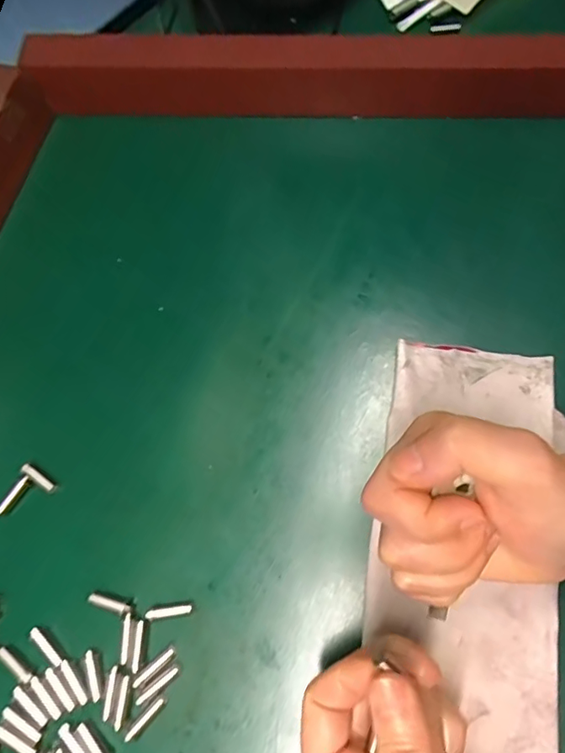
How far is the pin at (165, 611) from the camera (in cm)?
24.7
